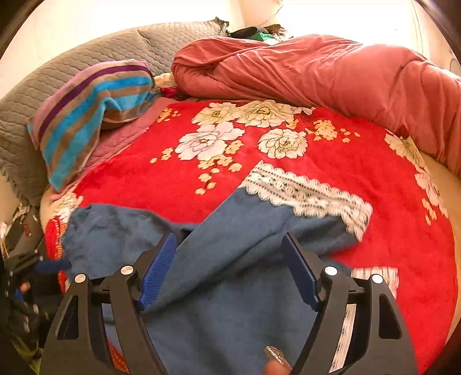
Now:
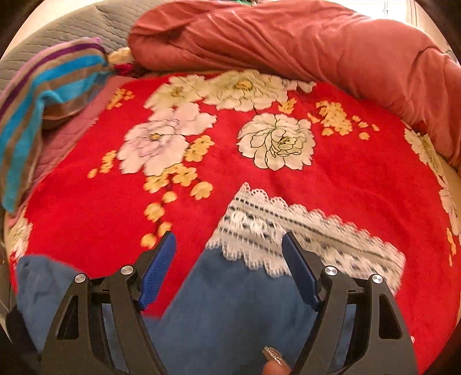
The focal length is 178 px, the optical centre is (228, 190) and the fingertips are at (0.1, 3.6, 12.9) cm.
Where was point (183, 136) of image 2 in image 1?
[223, 140]
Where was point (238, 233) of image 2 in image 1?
[255, 182]
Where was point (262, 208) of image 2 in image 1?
[269, 172]
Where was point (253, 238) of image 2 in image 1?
[264, 185]
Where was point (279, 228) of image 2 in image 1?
[279, 181]
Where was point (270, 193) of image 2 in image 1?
[275, 166]
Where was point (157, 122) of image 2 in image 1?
[204, 132]
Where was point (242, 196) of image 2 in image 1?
[258, 166]
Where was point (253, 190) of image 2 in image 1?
[265, 164]
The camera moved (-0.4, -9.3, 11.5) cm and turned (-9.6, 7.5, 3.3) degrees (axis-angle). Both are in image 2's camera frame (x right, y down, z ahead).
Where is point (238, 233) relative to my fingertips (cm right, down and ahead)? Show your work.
Match in image 1: (255, 182)
Lens distortion: small
Corrected for the turn = (255, 182) rotated by (9.6, -7.5, -3.3) degrees = (230, 151)
Parallax in y = 151 − 233 = -82 px
Pixels from centre = 151 − 190 = -39 px
Depth = (focal length × move down − pixels from centre × move ahead) / parallax = (178 × (-9.3) − (-39) × 11.5) / (-82) = (-1655.4 − (-448.5)) / (-82) = -1206.9 / (-82) = 14.7 cm
Right of the camera = (x − centre x) × depth / focal length = (238 − 228) × 14.7 / 178 = 0.8 cm
Down from the camera = (y − centre y) × depth / focal length = (233 − 190) × 14.7 / 178 = 3.6 cm
From the fingertips = (right, down, depth) − fingertips = (0.8, 3.6, 14.7) − (0.1, 3.6, 12.9) = (0.7, 0.0, 1.8) cm
Would closing now pinch that exact spot? no
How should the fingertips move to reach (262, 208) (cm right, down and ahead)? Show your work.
Match in image 1: (269, 172)
Lens distortion: small
Corrected for the turn = (269, 172) rotated by (9.6, -7.5, -3.3) degrees = (244, 140)
Parallax in y = 140 − 208 = -68 px
Pixels from centre = 140 − 190 = -50 px
Depth = (focal length × move down − pixels from centre × move ahead) / parallax = (178 × (-9.3) − (-50) × 11.5) / (-68) = (-1655.4 − (-575)) / (-68) = -1080.4 / (-68) = 15.9 cm
Right of the camera = (x − centre x) × depth / focal length = (262 − 228) × 15.9 / 178 = 3.0 cm
Down from the camera = (y − centre y) × depth / focal length = (208 − 190) × 15.9 / 178 = 1.6 cm
From the fingertips = (right, down, depth) − fingertips = (3.0, 1.6, 15.9) − (0.1, 3.6, 12.9) = (2.9, -2.0, 3.0) cm
Would closing now pinch that exact spot? no
